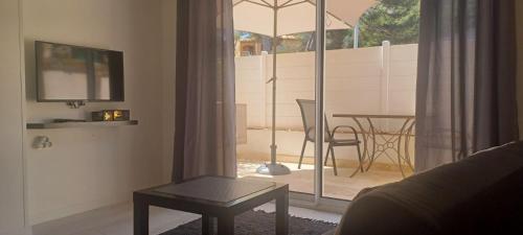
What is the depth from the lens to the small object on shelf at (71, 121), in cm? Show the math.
Edges: (51, 120), (85, 120)
Physical size across the view ≈ 24.0 cm
Size in the image = 85 - 51 = 34 px
Focal length ≈ 420 px
Distance = focal length × physical size / size in the image = 420 × 24.0 / 34 = 296.5 cm
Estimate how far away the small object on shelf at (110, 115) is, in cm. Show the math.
Edges: (91, 115), (129, 114)
Physical size across the view ≈ 30.0 cm
Size in the image = √((129 - 91)² + (115 - 114)²) = 38 px
Distance = focal length × physical size / size in the image = 420 × 30.0 / 38 = 331.6 cm
